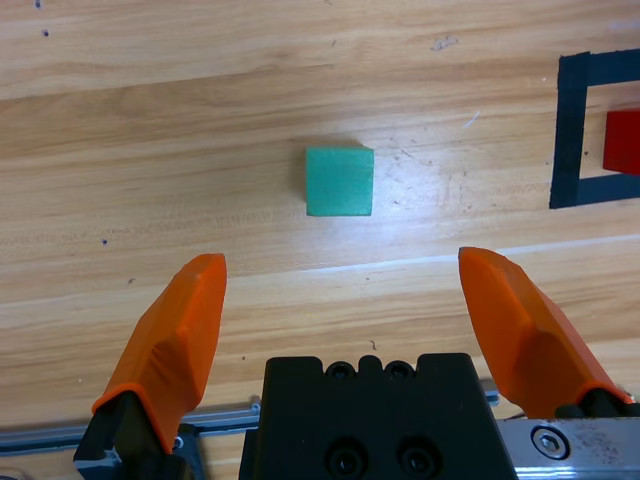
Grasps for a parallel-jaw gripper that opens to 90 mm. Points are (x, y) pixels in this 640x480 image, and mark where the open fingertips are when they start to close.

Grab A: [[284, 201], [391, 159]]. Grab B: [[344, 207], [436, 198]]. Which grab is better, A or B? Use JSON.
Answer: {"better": "A", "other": "finger_hits_object"}

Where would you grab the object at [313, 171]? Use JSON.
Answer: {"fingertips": [[290, 177], [382, 177]]}

